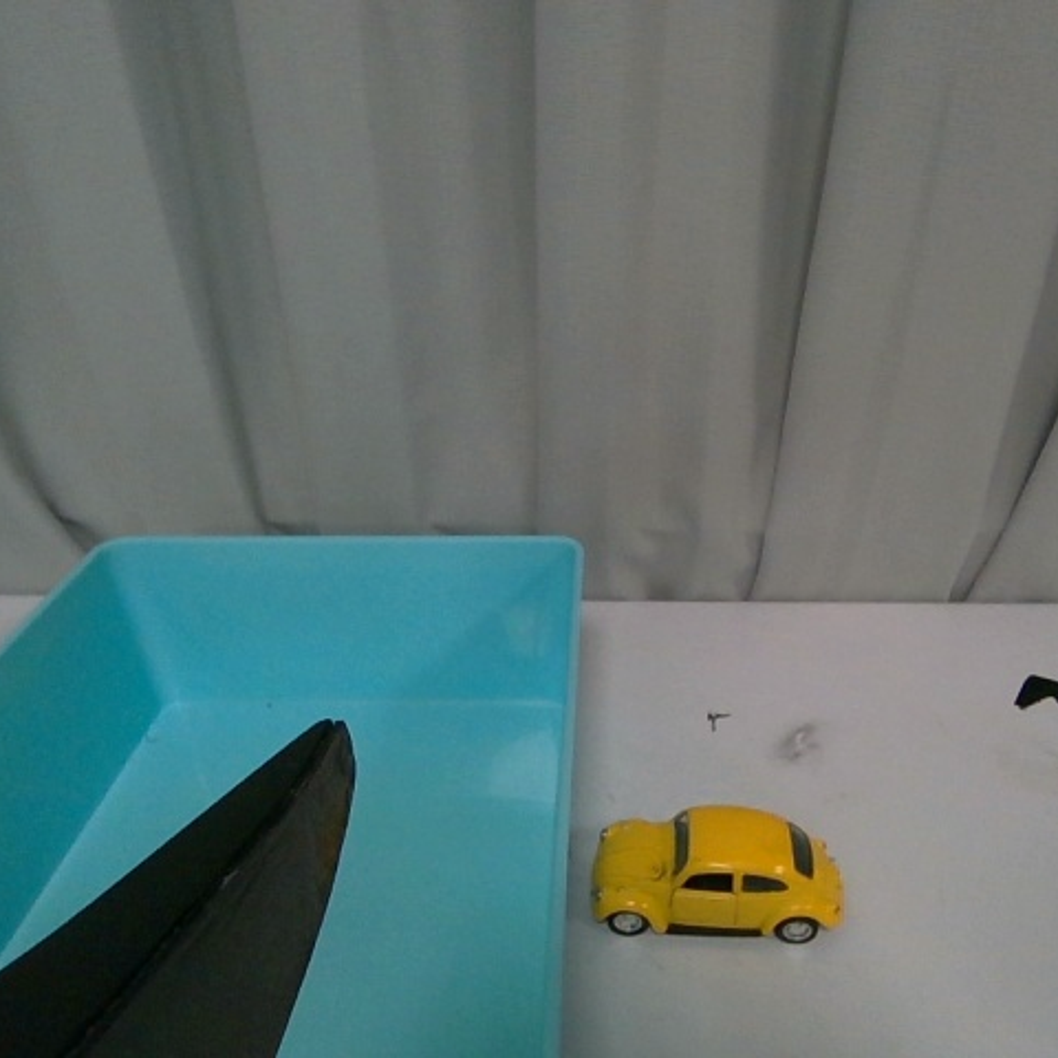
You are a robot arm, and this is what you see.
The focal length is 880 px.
To reach the turquoise bin @ (177, 660), which way would the toy @ (726, 869) need to slide across the image, right or left?
Options: left | right
left
in the picture, is the toy @ (726, 869) down or up relative to the turquoise bin @ (177, 660)?
Options: up | down
down
In this gripper camera view, is the toy @ (726, 869) too wide to fit between fingers that open to 10 centimeters?
Options: No | Yes
No
